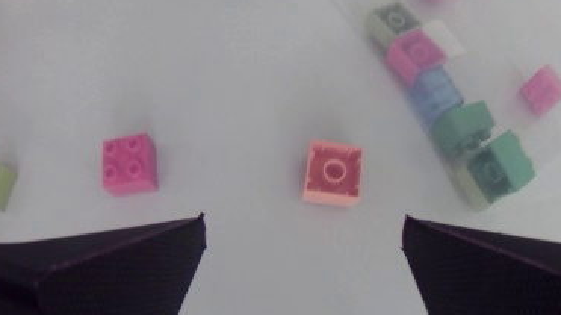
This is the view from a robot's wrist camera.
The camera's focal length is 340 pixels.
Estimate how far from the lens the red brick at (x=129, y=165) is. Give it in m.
Approx. 0.191 m
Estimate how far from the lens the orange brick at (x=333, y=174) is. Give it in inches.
Approx. 7.7 in
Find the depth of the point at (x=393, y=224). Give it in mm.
Approx. 202 mm
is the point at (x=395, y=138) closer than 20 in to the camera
Yes
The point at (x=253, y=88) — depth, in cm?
Approx. 23.7 cm
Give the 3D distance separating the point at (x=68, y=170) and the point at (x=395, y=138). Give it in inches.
Approx. 9.1 in
